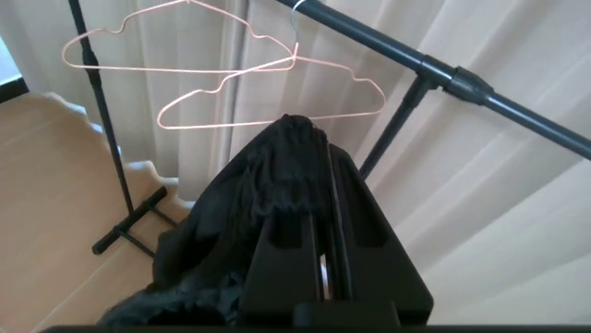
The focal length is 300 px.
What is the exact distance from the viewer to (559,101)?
53.2cm

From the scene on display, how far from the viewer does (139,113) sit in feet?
4.331

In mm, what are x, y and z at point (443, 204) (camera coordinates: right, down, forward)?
(411, 104, 822)

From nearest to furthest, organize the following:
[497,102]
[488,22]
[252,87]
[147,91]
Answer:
[497,102] → [488,22] → [252,87] → [147,91]

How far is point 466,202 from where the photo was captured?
77.7 cm

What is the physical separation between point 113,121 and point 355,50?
3.885 ft

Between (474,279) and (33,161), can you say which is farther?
(33,161)

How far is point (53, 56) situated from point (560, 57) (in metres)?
1.798

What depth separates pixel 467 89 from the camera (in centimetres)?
35.4

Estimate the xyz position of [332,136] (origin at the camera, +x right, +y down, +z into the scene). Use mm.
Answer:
(109, -87, 854)

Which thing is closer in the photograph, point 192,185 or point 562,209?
point 562,209

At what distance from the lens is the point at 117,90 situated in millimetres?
1222

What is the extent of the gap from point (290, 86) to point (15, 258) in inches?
50.45

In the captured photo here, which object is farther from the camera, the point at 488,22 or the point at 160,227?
the point at 160,227

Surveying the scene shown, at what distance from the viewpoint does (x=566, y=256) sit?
2.386 feet

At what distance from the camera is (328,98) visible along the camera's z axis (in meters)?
0.783

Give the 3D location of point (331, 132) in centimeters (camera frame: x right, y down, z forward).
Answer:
(10.6, -9.7, 85.0)

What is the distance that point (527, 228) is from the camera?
0.730 m

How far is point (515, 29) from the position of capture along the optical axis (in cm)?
50.9

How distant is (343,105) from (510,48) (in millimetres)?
361

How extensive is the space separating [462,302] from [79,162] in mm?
1812

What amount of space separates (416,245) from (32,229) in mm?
1527

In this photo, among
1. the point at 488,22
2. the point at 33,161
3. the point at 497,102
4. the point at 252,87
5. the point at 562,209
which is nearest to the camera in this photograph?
the point at 497,102
